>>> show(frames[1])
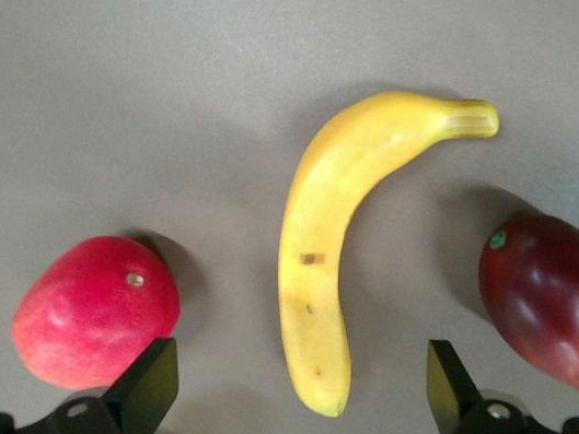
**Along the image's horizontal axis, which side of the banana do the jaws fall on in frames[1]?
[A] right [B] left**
B

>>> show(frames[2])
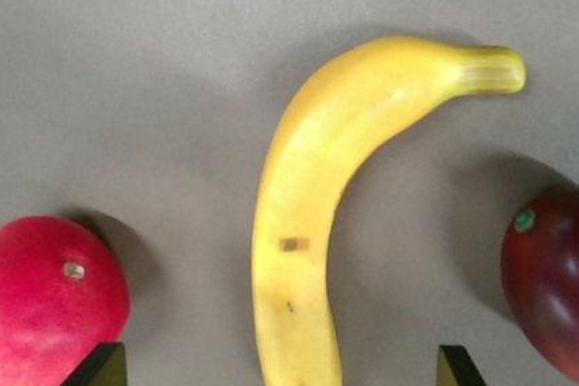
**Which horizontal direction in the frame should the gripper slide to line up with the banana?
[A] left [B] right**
B

